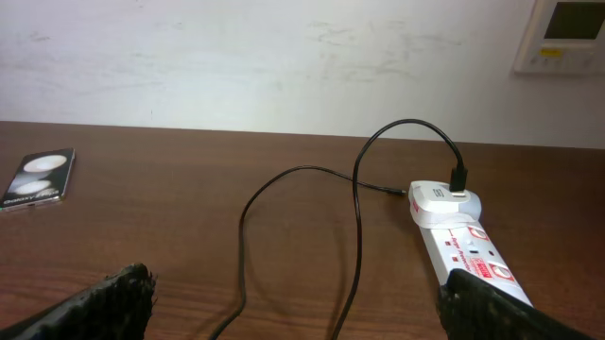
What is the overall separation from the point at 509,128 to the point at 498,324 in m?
0.650

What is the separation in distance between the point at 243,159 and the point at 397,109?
1.016ft

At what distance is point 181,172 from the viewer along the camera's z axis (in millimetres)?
489

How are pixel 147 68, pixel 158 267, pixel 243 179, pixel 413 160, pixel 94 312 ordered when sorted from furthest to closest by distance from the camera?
pixel 147 68 → pixel 413 160 → pixel 243 179 → pixel 158 267 → pixel 94 312

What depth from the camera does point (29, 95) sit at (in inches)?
24.99

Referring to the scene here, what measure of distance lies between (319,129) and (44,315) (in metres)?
0.583

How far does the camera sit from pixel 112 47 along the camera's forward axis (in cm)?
57.5

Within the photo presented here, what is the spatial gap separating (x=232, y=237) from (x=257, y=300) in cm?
9.5

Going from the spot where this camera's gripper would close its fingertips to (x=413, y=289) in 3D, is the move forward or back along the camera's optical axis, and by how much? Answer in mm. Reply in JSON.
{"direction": "forward", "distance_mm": 205}

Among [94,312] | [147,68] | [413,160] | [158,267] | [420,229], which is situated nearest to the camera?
[94,312]

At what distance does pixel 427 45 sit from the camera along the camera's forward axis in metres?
0.534

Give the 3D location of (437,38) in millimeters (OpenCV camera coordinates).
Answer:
(238, -226, 527)

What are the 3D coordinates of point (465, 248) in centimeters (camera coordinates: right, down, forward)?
(16.9, 8.1, 31.0)

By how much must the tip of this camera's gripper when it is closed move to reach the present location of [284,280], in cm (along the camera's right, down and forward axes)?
(-1.6, 7.7, 21.3)

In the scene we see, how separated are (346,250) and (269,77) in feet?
1.219

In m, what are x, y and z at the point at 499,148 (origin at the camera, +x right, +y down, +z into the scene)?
(0.387, -0.039, 0.590)

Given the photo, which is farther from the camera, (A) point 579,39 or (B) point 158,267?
(A) point 579,39

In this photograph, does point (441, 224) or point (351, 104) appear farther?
point (351, 104)

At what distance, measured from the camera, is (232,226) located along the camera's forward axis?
37.8cm

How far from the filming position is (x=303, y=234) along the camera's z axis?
36.8cm

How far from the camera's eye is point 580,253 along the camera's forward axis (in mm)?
348

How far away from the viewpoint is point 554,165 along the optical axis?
53.2 cm

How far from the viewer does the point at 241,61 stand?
22.51 inches

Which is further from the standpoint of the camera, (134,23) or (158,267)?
(134,23)

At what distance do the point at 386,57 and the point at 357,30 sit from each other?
0.228 feet

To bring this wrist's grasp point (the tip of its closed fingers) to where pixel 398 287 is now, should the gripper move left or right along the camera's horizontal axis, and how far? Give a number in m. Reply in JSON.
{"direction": "right", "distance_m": 0.098}

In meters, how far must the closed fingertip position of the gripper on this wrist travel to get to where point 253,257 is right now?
0.252
